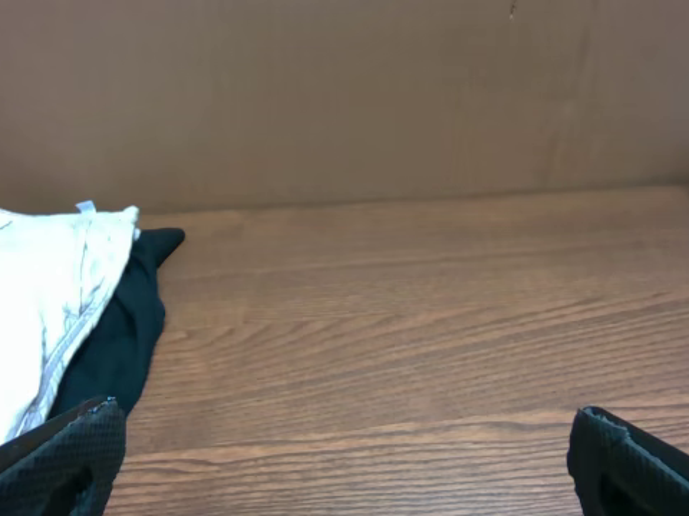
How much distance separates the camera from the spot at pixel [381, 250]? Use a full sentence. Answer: Seen from the camera, the spot at pixel [381, 250] lies at a depth of 51.1 centimetres.
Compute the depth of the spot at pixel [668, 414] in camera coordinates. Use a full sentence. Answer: The depth at the spot at pixel [668, 414] is 30.6 centimetres.
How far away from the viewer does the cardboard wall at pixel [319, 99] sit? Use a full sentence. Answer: The distance between the camera and the cardboard wall at pixel [319, 99] comes out to 54.5 centimetres.
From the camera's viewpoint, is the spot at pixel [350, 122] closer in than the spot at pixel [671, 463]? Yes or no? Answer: No
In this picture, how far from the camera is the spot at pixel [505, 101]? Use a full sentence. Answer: The distance between the camera and the spot at pixel [505, 101] comes out to 57.0 centimetres.
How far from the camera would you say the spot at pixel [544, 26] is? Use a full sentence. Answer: Looking through the camera, the spot at pixel [544, 26] is about 52.4 centimetres away.
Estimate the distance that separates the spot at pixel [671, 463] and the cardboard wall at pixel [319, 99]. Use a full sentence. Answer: Measured in 3D, the distance from the spot at pixel [671, 463] to the cardboard wall at pixel [319, 99] is 52.9 centimetres.
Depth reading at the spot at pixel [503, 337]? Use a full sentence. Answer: The camera sees the spot at pixel [503, 337] at a depth of 38.0 centimetres.
